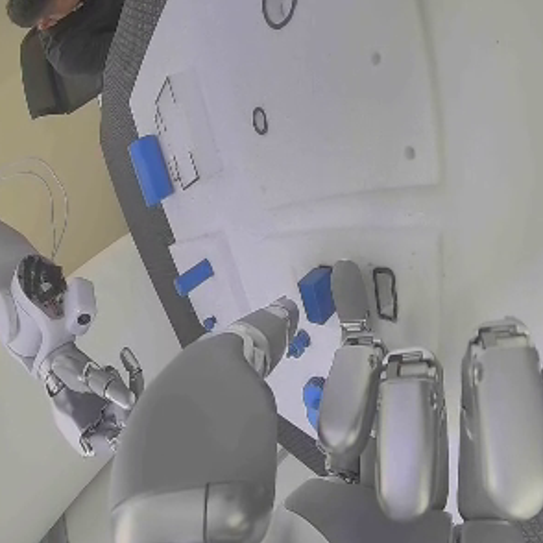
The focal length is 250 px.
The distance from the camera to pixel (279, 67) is 4 in.
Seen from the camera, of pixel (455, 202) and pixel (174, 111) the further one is pixel (174, 111).
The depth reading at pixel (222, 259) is 9 in.
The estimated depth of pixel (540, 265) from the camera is 2 in.
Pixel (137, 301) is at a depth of 51 in.
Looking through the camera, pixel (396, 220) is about 4 in away.
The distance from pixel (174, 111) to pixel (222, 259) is 4 in.
